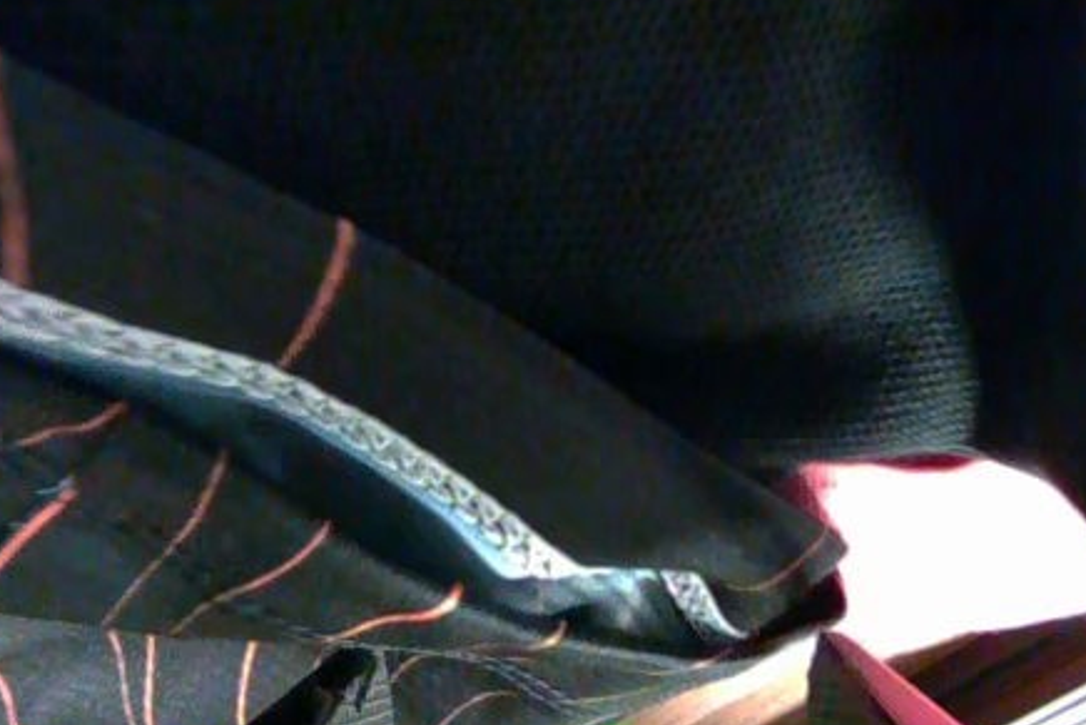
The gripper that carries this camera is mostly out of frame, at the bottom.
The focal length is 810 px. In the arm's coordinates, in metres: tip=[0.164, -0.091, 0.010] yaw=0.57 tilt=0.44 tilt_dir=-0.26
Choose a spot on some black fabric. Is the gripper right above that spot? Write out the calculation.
Black fabric: at (912, 208)
Where the gripper would land: (585, 683)
Gap right in the picture ≈ 0.021 m
Gap up in the picture ≈ 0.063 m
Picture right, in the arm's axes = (cos(yaw), sin(yaw)) = (cos(0.57), sin(0.57)) = (0.842, 0.540)
Picture up, in the arm's axes = (-sin(yaw), cos(yaw)) = (-0.540, 0.842)
Move = gap right · picture right + gap up · picture up = 0.021 · (0.842, 0.540) + 0.063 · (-0.540, 0.842) = (-0.016, 0.064) m
Target = tip + move = (0.164, -0.091) + (-0.016, 0.064) = (0.148, -0.027) m
Distance to move = √((-0.016)² + 0.064²) = 0.066 m
Lined up (within 0.02 m)? 0.066 ≥ 0.02, so no
